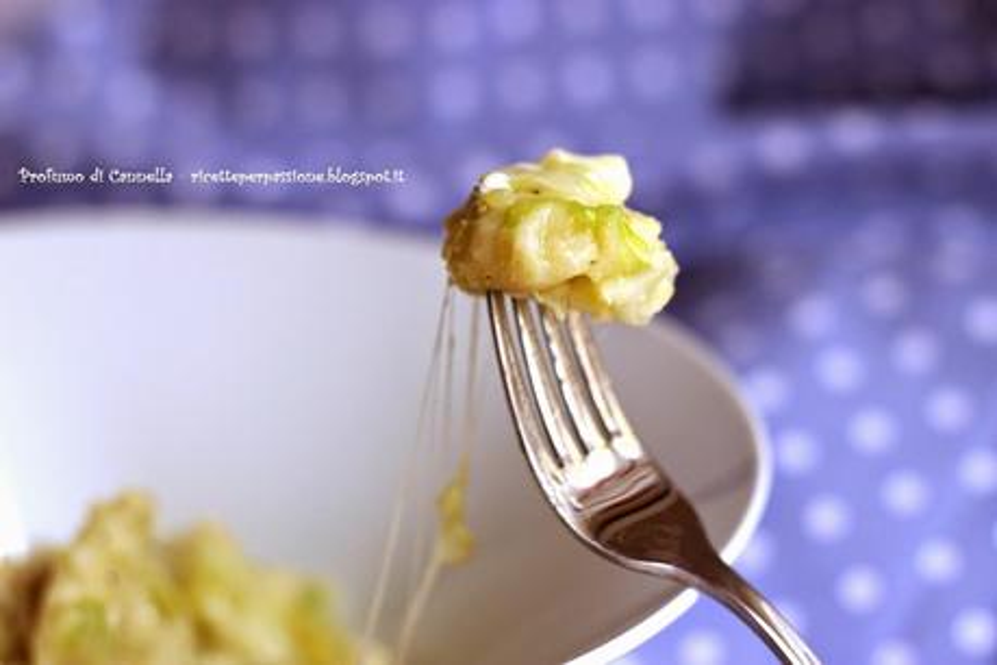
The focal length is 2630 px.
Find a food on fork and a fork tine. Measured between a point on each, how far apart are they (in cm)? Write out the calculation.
Food on fork: at (561, 240), depth ≈ 51.2 cm
Fork tine: at (520, 390), depth ≈ 54.0 cm
Offset across the image ≈ 3.1 cm
Depth offset = 54.0 − 51.2 = 2.8 cm
Total distance = √(offset across the image² + depth offset²) = √(3.1² + 2.8²) = 4.2 cm
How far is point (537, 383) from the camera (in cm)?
53.9
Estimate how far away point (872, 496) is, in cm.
70.5
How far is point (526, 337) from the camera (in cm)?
53.5
